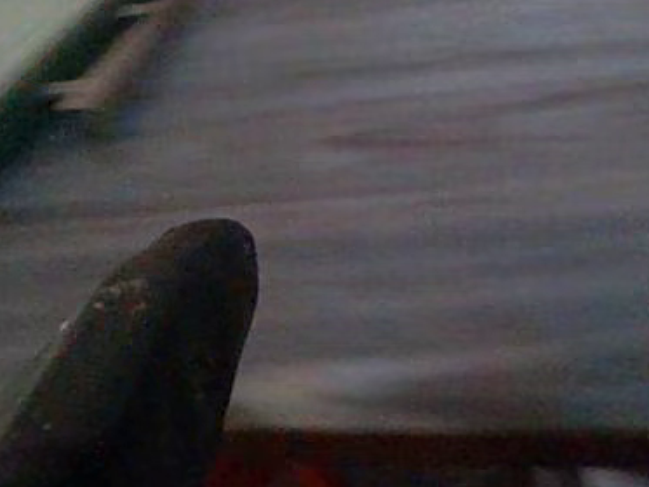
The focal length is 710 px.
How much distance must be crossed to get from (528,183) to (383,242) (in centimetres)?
5.6

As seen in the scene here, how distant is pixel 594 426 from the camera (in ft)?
0.533

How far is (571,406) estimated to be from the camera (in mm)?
166

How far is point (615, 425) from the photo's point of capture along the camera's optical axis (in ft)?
0.530

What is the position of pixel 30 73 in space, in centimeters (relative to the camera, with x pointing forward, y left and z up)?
(32.1, 12.6, 7.3)

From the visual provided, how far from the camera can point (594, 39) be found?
12.40 inches

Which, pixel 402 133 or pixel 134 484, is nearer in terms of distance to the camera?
pixel 134 484

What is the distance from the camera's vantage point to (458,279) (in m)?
0.202

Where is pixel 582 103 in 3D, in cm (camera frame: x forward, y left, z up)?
(27.0, -10.2, 5.5)

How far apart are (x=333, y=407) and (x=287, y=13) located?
0.275 meters

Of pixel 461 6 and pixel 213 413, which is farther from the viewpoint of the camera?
pixel 461 6

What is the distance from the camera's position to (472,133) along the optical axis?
0.866 ft

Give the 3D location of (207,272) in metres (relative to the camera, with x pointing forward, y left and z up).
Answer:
(0.088, 0.014, -0.003)

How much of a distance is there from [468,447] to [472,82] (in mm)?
175

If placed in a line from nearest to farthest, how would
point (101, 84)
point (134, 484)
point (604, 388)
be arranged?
point (134, 484), point (604, 388), point (101, 84)

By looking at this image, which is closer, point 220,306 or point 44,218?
point 220,306

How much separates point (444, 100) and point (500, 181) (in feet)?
0.211

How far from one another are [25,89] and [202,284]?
26.6 centimetres

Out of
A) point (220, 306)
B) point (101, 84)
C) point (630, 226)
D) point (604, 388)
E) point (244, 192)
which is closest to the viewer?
point (220, 306)

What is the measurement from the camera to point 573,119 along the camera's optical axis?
0.261 m

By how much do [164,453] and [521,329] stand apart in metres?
0.130

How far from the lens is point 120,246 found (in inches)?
9.47

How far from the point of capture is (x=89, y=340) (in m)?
0.071
